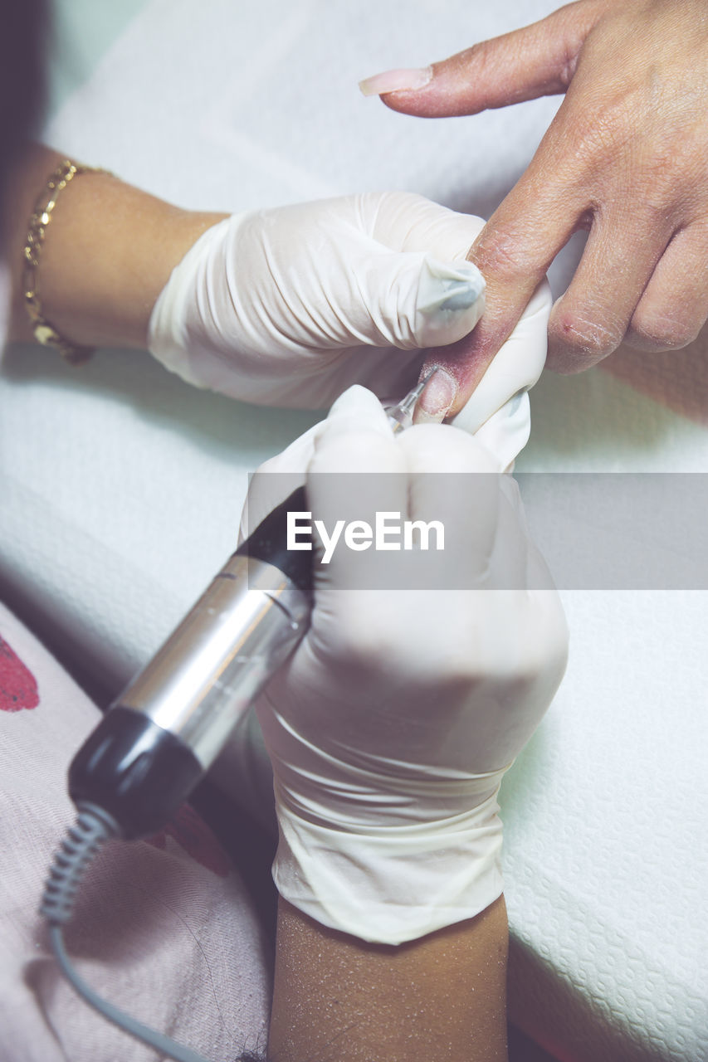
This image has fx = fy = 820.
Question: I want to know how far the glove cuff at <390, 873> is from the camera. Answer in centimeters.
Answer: Approx. 20.6cm

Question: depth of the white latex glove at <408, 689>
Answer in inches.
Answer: Approx. 7.2in

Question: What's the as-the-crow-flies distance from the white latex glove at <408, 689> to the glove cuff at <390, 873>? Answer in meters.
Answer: Approx. 0.056m

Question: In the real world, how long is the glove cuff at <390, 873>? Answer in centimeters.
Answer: Approx. 5.8cm

